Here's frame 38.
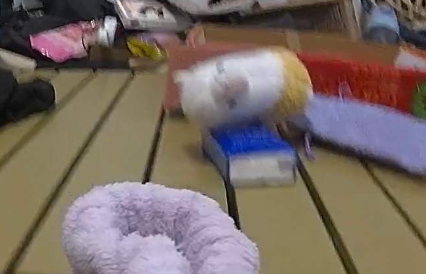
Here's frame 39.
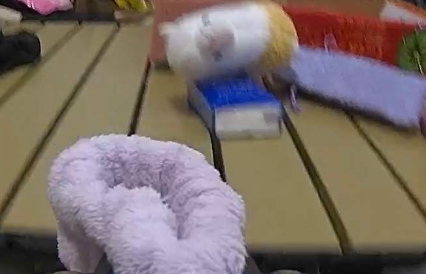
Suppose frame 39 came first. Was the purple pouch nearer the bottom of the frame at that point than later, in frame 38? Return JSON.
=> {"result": "no"}
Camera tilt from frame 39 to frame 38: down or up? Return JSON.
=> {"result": "up"}
